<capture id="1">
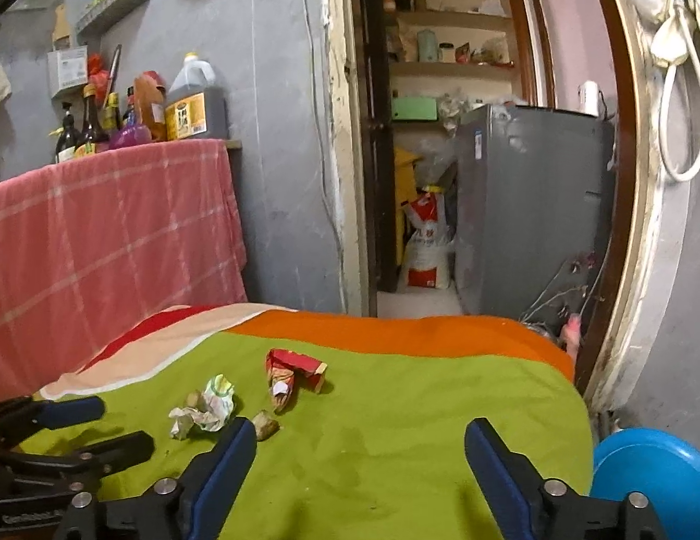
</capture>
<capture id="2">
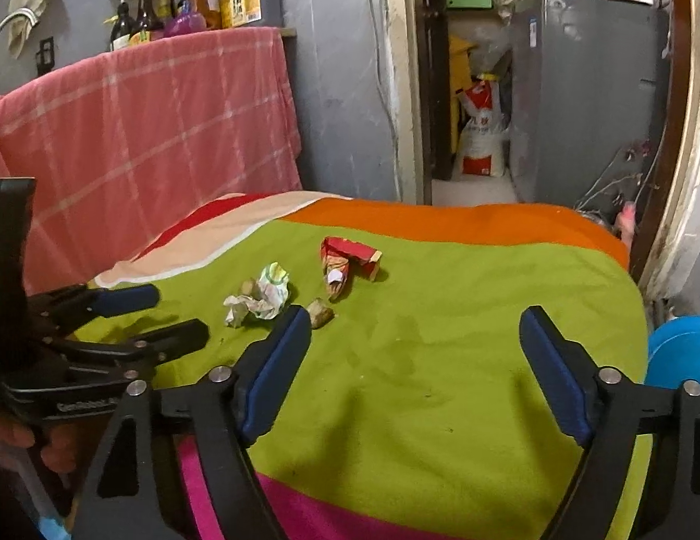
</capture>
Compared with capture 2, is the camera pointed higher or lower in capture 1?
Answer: Higher.
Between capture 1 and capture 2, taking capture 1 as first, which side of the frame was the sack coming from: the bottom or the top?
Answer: The bottom.
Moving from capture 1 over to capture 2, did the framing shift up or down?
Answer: Down.
